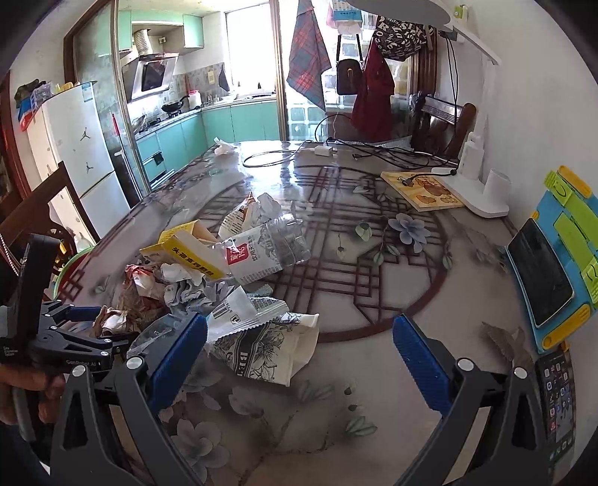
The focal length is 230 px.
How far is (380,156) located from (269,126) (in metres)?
2.27

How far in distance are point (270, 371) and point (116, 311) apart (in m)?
0.17

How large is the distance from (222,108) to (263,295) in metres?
2.86

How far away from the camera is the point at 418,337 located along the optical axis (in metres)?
0.08

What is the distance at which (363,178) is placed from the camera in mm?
464

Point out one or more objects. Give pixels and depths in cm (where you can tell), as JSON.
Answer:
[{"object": "white fridge", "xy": [75, 149]}, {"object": "big table", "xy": [373, 336], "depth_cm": 21.0}, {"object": "window", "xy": [248, 48]}, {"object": "white wall", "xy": [523, 93]}]

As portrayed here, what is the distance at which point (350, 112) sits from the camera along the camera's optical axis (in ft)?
3.14

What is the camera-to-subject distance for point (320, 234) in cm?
33.1

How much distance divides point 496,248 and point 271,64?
3.14 m

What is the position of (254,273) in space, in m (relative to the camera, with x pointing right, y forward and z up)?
(-0.048, 0.238, -0.023)

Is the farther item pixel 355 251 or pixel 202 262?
pixel 355 251

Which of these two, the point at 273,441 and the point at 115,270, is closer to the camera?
the point at 273,441

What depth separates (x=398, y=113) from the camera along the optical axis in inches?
36.79

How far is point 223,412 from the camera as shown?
0.16 m

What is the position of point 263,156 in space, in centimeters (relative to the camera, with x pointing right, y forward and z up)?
(-10.2, 60.0, 26.9)

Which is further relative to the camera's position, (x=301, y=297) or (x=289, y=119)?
(x=289, y=119)

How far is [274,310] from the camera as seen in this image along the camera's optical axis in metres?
0.17

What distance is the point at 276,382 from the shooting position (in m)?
0.16
